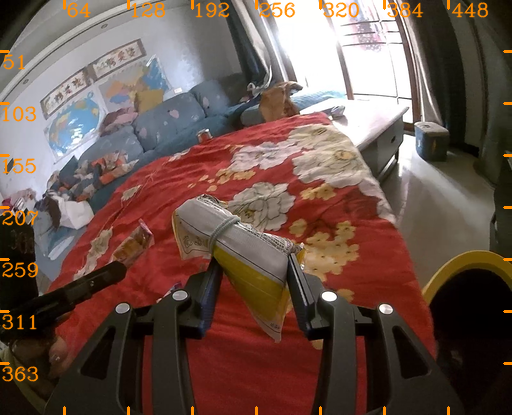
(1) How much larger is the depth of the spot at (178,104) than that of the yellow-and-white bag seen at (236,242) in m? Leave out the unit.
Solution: 2.14
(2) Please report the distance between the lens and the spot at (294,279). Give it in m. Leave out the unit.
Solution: 0.09
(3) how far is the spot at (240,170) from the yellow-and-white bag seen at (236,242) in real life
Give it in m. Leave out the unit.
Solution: 0.29
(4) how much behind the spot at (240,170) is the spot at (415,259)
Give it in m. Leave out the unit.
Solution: 0.24
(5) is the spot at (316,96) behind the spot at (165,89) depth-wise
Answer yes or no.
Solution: No.
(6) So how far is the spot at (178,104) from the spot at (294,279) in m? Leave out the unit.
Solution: 2.81
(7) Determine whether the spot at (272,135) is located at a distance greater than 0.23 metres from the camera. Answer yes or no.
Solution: Yes.
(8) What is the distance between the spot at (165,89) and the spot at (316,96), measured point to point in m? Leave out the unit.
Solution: 2.14
